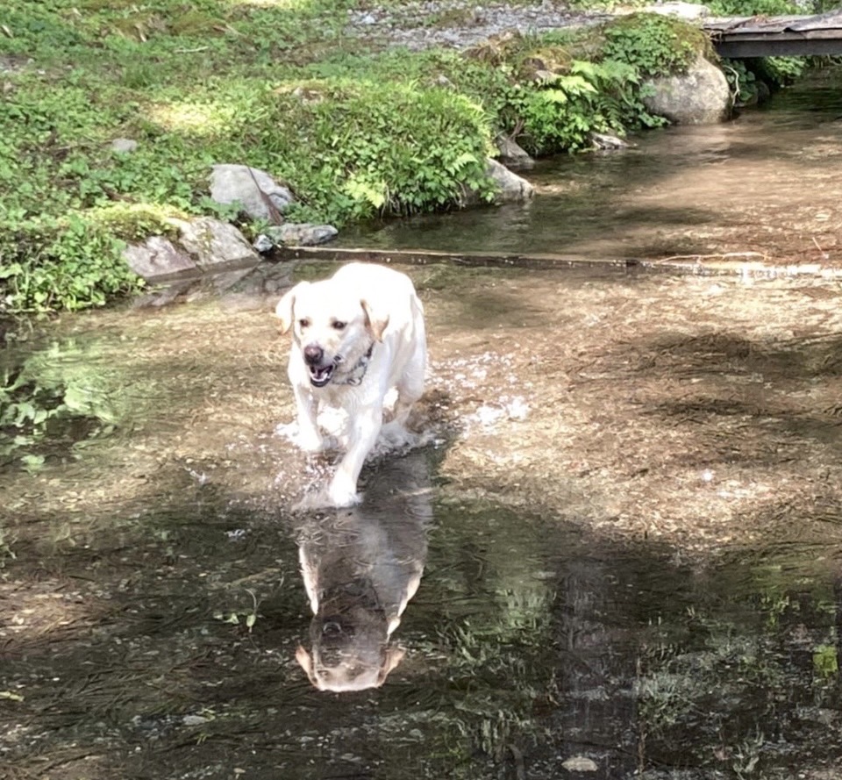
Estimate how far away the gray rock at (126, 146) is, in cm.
1162.5
